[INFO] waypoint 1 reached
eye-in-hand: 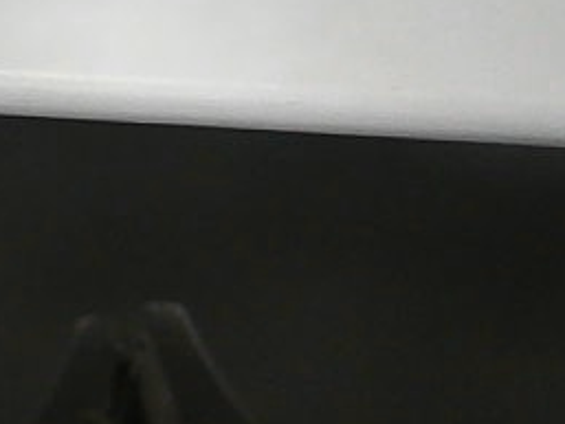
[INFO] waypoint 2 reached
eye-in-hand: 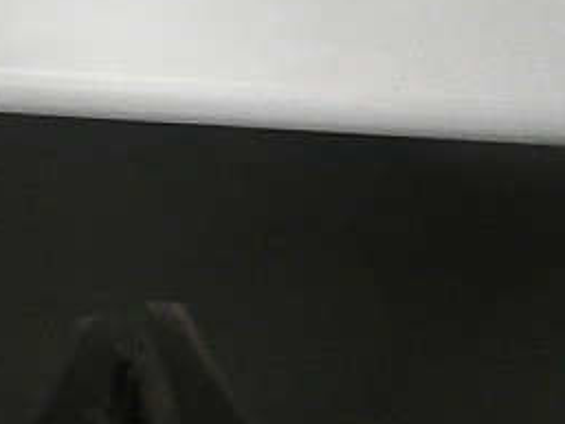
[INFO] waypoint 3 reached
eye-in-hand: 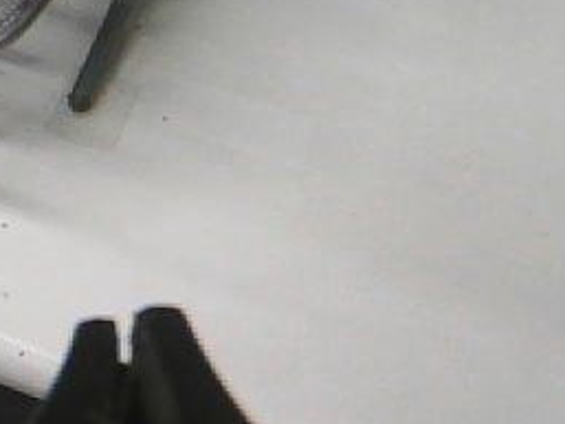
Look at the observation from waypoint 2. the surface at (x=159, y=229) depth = 110.4 centimeters
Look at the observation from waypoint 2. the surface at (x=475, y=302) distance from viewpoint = 109.9 centimeters
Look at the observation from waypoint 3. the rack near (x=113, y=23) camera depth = 45.9 centimeters
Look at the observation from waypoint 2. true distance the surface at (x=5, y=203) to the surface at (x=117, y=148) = 13.0 centimeters
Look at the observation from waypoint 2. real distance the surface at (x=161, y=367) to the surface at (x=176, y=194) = 102.1 centimeters
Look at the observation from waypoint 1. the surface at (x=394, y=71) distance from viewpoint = 37.5 centimeters
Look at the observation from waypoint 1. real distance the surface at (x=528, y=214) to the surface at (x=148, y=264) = 38.0 centimeters
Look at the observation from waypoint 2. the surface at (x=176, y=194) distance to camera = 111.5 centimeters
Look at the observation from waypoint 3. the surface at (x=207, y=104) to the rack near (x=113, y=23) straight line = 5.4 centimeters
